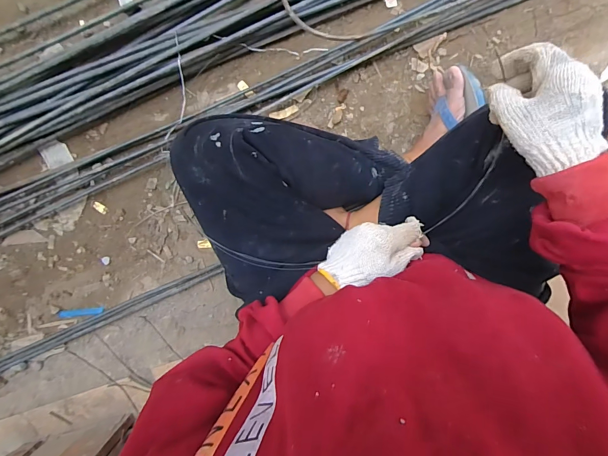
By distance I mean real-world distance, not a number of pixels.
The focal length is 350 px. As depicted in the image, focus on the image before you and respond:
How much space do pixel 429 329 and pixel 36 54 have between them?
84.0 cm

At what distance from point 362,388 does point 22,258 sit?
2.637 ft

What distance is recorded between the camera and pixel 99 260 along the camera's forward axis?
0.72 m

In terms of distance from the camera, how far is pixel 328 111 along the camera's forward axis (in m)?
0.66

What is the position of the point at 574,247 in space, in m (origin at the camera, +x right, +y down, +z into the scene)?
(0.239, 0.017, 0.308)

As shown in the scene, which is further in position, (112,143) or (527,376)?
(112,143)

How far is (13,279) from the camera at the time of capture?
72.9 cm

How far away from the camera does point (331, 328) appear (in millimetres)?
283

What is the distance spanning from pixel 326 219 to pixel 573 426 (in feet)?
1.22

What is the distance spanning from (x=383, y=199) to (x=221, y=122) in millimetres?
262

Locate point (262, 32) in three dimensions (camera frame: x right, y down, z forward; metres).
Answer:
(-0.074, -0.351, 0.627)

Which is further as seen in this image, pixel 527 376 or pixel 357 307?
pixel 357 307

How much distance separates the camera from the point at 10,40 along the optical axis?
2.195ft

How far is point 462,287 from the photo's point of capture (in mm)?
296

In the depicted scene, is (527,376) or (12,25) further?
(12,25)

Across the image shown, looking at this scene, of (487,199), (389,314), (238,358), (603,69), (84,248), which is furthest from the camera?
(84,248)

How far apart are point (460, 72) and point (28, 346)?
1.00m

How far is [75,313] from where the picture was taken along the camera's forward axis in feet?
2.46

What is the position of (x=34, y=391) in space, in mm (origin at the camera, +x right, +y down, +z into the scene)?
(-563, 341, 727)

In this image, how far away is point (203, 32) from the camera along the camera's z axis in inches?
24.02

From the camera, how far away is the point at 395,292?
0.31 m

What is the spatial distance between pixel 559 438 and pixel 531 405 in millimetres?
21

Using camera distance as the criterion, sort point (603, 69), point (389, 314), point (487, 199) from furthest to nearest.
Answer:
point (603, 69)
point (487, 199)
point (389, 314)
